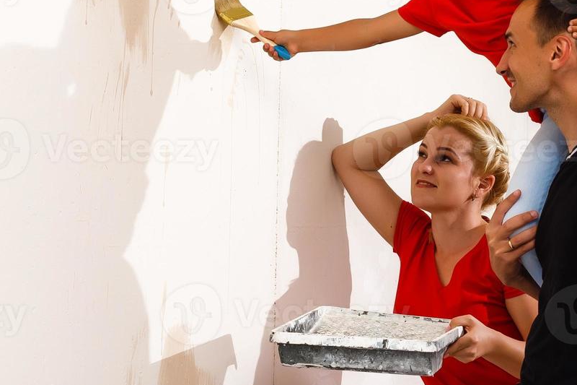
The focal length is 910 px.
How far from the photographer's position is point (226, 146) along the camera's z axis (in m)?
2.03

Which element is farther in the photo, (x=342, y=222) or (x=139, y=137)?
(x=342, y=222)

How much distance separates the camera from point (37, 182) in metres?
1.69

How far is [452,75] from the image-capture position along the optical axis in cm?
252

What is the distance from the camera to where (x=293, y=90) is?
7.11 ft

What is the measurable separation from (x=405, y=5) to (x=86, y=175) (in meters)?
0.78

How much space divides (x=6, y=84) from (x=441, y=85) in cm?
126

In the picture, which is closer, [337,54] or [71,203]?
[71,203]

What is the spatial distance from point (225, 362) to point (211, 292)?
16 centimetres

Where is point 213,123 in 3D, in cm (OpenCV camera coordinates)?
(-17, -15, 200)

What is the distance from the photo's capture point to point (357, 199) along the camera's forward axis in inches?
86.5

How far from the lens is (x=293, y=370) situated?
2166 mm

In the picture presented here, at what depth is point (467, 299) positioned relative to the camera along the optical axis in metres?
1.91

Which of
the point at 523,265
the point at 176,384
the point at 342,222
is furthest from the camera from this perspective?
the point at 342,222

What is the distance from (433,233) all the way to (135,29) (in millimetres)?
790

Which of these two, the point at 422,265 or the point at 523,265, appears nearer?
the point at 523,265

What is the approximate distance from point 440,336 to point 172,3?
87 centimetres

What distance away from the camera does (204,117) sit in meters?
1.98

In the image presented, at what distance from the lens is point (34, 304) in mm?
1689

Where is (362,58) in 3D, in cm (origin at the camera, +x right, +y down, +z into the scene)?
(19, -34, 231)

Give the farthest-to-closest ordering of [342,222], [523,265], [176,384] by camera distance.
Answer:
[342,222] → [176,384] → [523,265]

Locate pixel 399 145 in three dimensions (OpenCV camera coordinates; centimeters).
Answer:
(26, -11, 217)

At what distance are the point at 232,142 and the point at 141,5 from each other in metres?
0.38
